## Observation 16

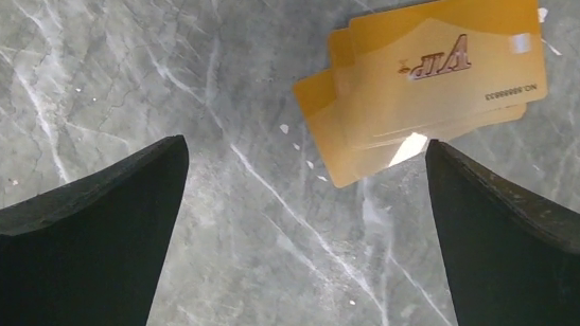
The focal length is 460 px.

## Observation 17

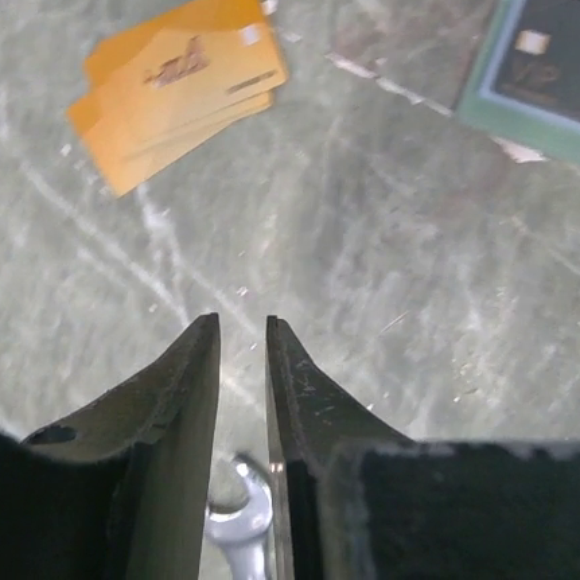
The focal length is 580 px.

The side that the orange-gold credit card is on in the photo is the left.
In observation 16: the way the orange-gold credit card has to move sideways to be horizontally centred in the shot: left.
